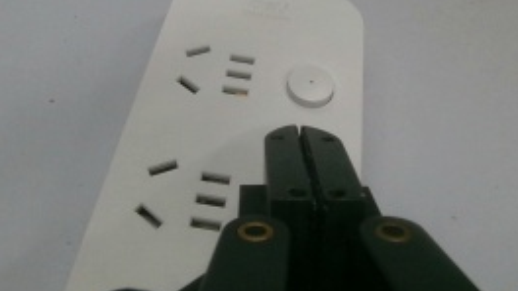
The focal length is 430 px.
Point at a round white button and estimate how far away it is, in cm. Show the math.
Location: (310, 85)
Edges: (287, 86), (334, 86)
Size in the image = 334 - 287 = 47 px
True size ≈ 1.5 cm
Depth = focal length · true size / size in the image = 430 · 1.5 / 47 = 13.7 cm
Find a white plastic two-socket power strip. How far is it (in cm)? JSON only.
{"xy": [254, 71], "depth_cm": 13.3}
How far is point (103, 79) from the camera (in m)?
0.17
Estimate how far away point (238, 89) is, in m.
0.13
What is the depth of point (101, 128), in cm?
15.3
